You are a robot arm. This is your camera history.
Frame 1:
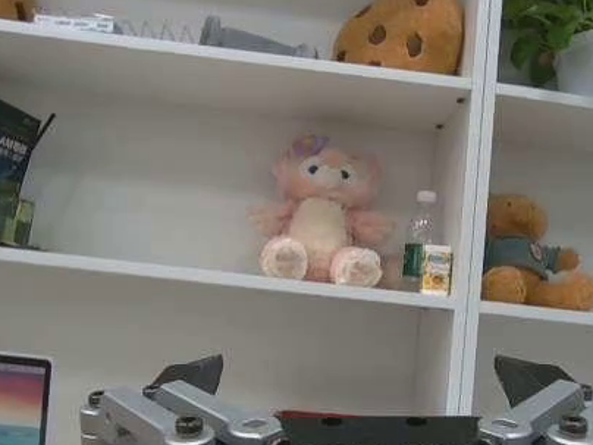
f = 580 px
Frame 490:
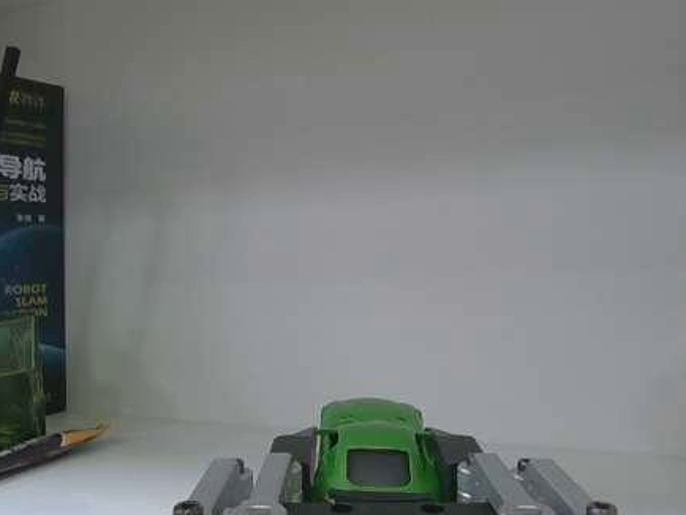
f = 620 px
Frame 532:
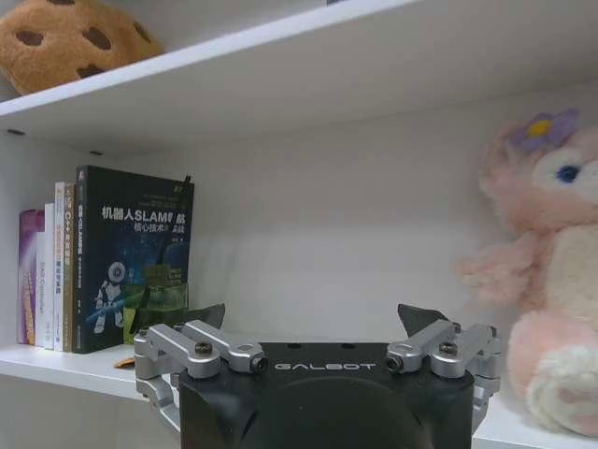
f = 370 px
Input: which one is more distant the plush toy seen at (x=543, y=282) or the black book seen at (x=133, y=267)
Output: The black book.
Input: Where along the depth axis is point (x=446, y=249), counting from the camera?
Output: 48.3cm.
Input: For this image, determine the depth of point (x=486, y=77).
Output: 41.0cm.
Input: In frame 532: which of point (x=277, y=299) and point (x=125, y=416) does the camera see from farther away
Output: Point (x=125, y=416).
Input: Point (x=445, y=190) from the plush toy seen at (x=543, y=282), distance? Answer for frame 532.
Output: 18.2cm.
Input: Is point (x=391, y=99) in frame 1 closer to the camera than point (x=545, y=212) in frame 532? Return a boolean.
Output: False
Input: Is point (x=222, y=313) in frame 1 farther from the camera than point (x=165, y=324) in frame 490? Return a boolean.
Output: True
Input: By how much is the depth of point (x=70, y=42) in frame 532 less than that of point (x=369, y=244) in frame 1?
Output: 46.8cm.
